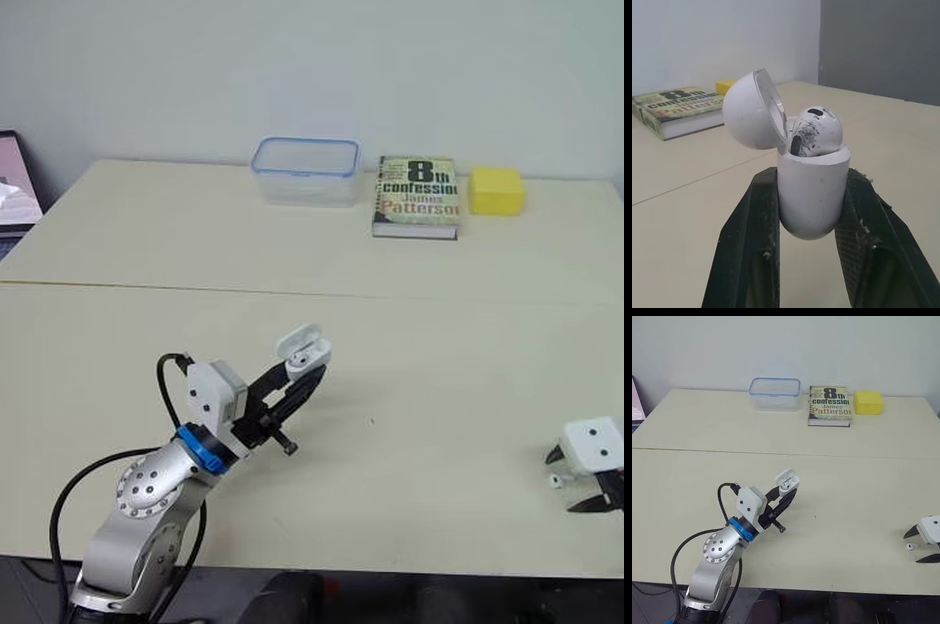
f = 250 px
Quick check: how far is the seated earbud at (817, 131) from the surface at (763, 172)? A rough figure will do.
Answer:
24 mm.
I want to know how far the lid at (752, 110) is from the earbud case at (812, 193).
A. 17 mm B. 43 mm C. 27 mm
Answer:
C
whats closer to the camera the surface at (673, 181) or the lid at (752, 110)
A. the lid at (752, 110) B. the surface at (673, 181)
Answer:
A
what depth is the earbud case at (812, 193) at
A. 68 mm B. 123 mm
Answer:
A
